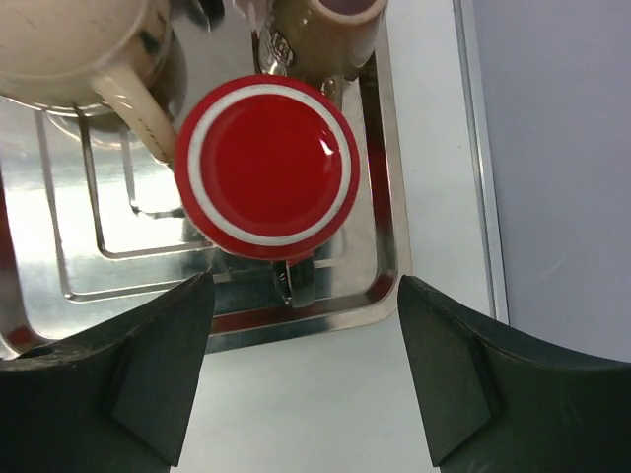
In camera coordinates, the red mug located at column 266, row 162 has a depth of 166mm.
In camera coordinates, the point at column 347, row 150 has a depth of 173mm.
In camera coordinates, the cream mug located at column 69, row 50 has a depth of 158mm.
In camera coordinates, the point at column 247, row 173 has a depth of 164mm.
